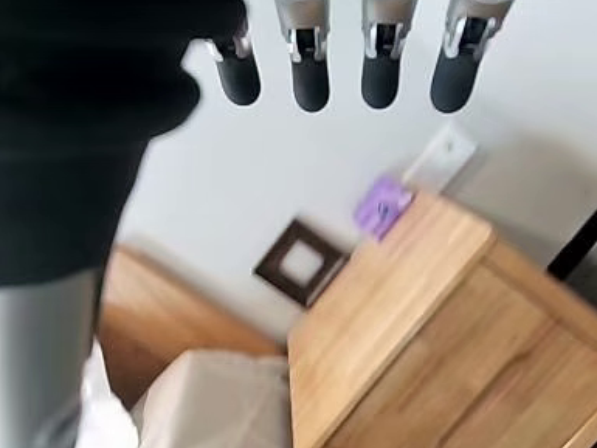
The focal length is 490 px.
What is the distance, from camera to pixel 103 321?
0.92m

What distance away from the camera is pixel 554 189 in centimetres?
96.3

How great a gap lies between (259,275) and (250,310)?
7.6 cm

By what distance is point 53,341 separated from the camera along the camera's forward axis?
0.07 m

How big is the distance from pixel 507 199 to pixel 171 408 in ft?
2.34

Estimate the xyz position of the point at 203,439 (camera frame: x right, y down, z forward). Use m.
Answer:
(-0.126, 0.285, 0.676)

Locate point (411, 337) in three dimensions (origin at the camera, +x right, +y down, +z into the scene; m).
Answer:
(0.140, 0.139, 0.617)

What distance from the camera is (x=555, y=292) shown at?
611 millimetres

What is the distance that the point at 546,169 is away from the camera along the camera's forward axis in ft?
3.10

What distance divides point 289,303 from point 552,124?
55.8 centimetres

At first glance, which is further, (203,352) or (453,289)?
(203,352)

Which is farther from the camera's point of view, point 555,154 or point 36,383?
point 555,154

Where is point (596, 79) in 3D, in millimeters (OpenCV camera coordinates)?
(343, -166, 554)

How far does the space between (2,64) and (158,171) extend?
2.835ft

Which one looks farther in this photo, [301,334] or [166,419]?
[301,334]

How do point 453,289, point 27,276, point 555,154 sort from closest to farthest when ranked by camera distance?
point 27,276 < point 453,289 < point 555,154

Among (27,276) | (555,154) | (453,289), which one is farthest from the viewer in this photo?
(555,154)

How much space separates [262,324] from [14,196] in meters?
0.94

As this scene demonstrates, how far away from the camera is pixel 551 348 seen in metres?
0.64

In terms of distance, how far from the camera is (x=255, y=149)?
2.892 ft

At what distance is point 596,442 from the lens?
76.4 cm

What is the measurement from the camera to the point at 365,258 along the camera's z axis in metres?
0.88

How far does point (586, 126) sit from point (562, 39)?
7.77 inches
